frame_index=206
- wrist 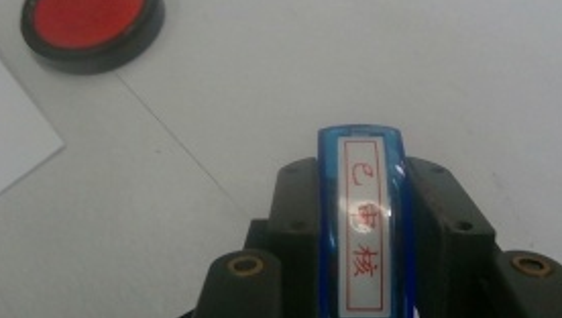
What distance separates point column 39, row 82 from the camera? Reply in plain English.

Point column 39, row 82 sits about 22.8 cm away.

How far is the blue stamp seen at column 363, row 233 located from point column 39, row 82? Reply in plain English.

About 20.4 cm, straight-line.

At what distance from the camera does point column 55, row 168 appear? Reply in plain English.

Somewhere near 20.5 cm.

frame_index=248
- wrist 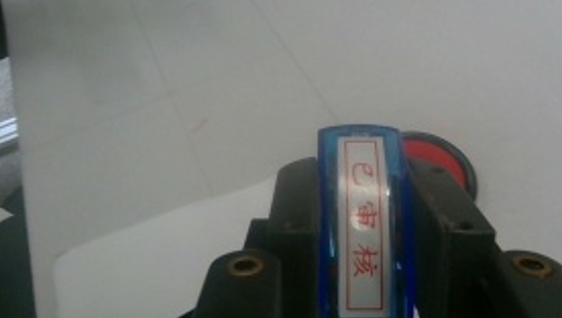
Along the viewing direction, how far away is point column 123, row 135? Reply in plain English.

The depth is 31.1 cm.

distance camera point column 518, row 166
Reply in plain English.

Somewhere near 24.8 cm.

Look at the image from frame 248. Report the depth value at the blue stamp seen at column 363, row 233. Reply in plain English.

Approximately 8.3 cm.

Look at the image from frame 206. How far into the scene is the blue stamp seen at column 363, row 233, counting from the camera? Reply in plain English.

I'd say 8.2 cm.

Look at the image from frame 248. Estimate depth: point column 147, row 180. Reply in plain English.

28.5 cm or so.

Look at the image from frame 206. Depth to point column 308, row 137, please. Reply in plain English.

Looks like 19.6 cm.

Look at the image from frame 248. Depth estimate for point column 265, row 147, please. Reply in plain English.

Looks like 28.6 cm.

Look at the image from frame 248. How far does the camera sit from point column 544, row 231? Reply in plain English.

It's 22.2 cm away.

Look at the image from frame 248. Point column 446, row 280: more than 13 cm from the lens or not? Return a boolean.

False

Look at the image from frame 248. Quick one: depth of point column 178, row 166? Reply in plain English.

28.8 cm from the camera.

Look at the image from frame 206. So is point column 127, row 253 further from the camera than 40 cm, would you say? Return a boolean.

False

